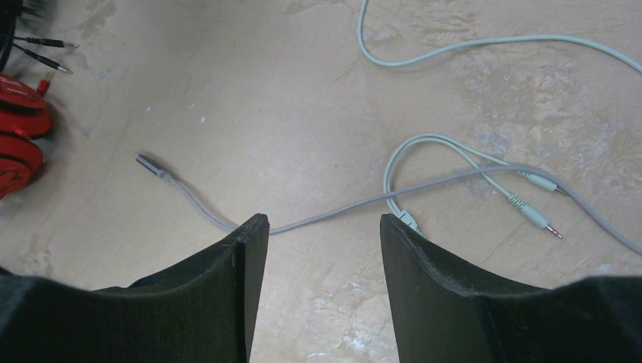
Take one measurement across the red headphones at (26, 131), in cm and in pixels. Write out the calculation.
Actual size ≈ 11.0 cm
Edge pixels: (26, 85), (26, 184)
Apparent size = 184 - 85 = 99 px
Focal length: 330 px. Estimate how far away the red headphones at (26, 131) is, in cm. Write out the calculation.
Depth = focal length · actual size / apparent size = 330 · 11.0 / 99 = 36.7 cm
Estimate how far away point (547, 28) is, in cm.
27.9
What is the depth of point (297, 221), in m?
0.31
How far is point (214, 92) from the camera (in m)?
0.35
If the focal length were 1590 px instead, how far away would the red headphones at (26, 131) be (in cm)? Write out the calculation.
Depth = focal length · actual size / apparent size = 1590 · 11.0 / 99 = 176.7 cm
